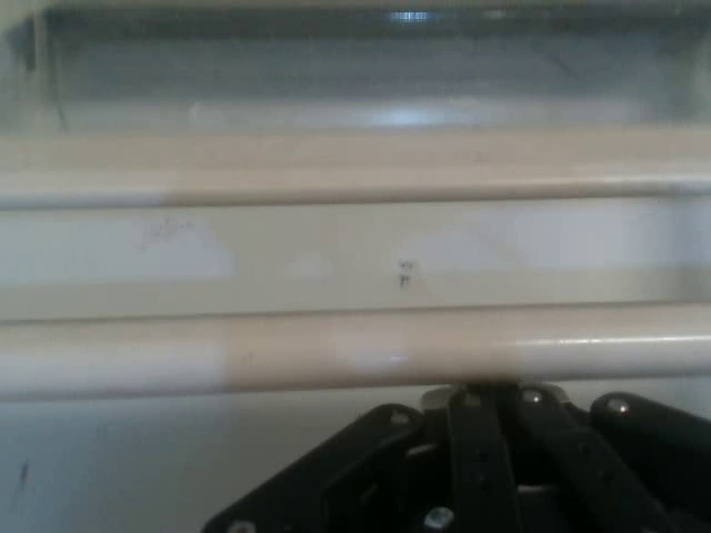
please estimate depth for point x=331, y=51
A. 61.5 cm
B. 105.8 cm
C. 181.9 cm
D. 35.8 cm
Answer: D
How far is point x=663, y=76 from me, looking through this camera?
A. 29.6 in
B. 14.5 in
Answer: B
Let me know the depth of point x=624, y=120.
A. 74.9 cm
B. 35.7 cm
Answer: B
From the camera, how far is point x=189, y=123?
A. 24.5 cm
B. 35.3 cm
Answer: B
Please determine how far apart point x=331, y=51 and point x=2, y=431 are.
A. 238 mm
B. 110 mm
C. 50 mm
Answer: A
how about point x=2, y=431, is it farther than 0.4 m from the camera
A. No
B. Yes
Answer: A
